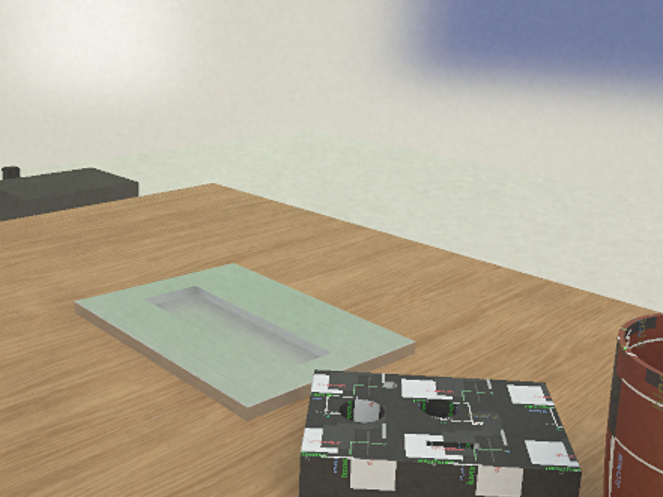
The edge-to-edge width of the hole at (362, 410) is 0.021 metres.
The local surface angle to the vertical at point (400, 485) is 0 deg.
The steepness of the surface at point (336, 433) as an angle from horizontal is 0 deg.
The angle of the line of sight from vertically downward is 72 deg.
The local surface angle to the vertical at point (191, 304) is 89 deg.
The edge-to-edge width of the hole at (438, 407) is 0.018 metres.
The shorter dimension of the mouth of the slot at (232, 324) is 0.041 metres.
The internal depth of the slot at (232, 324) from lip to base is 0.006 metres.
